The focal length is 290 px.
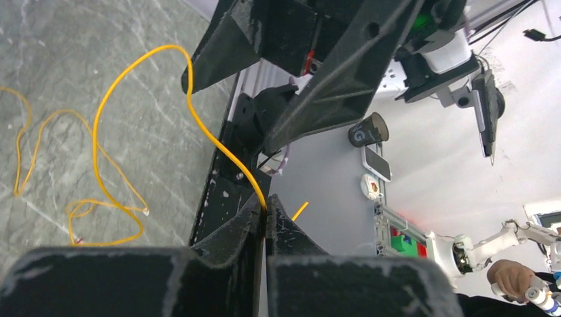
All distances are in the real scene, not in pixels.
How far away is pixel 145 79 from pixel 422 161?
1394 millimetres

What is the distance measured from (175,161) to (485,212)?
207.9 centimetres

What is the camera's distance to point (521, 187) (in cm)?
159.0

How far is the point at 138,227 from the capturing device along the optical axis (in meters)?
0.392

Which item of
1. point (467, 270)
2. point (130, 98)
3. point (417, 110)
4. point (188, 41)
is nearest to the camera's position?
point (130, 98)

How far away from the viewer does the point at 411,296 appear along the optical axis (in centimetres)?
3.1

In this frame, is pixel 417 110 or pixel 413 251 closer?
pixel 413 251

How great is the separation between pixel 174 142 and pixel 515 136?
139.6 centimetres

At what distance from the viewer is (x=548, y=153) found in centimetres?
131.3

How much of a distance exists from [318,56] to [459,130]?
1275mm

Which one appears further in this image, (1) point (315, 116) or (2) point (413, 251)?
(2) point (413, 251)

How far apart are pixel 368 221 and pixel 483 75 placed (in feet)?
1.388

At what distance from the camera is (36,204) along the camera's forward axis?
32.5cm

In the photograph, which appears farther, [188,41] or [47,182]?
[188,41]

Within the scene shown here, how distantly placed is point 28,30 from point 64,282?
0.502 meters

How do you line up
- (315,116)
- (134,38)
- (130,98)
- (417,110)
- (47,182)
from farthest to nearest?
1. (417,110)
2. (134,38)
3. (130,98)
4. (47,182)
5. (315,116)

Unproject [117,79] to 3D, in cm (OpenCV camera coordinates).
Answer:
(-23.6, -11.5, 42.0)

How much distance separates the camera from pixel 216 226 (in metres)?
0.471

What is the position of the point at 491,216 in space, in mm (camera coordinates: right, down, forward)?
(1397, 387, 1929)

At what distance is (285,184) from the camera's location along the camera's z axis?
61.1 centimetres

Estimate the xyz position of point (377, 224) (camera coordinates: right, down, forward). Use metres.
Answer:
(0.265, 0.180, 0.798)

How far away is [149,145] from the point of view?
44.2 centimetres

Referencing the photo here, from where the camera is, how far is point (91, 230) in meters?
0.353
